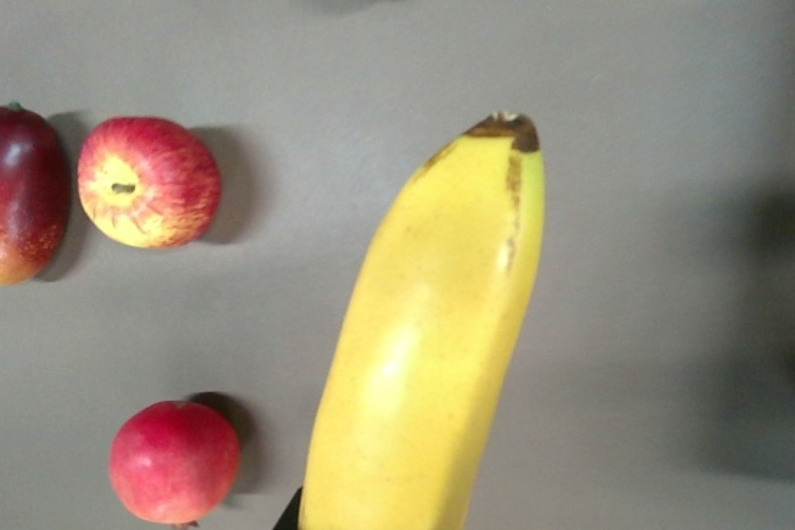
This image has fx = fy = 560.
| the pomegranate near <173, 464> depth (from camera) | 331 mm. |
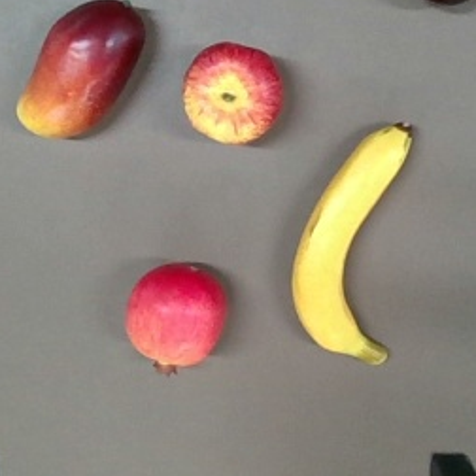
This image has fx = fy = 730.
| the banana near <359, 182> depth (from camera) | 543 mm. |
